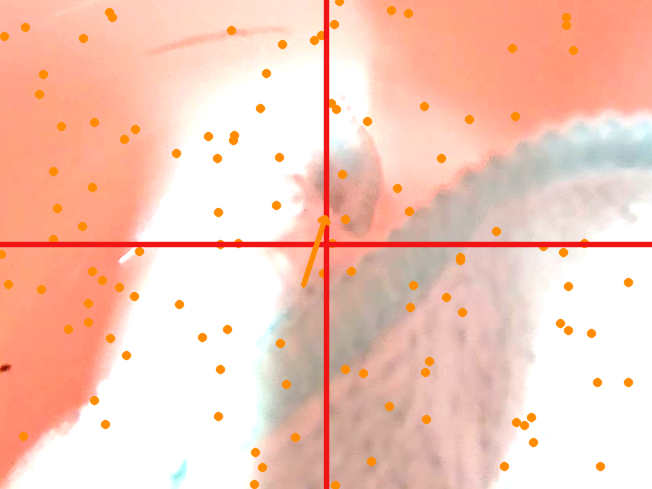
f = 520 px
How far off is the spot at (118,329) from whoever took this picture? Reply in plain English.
It's roughly 12.3 centimetres from the lens.

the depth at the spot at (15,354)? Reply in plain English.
Estimated at 11.6 centimetres.

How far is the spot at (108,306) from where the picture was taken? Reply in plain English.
Approximately 12.2 centimetres.

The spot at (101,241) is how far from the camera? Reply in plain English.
Approximately 11.8 centimetres.

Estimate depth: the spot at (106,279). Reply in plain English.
Around 12.0 centimetres.

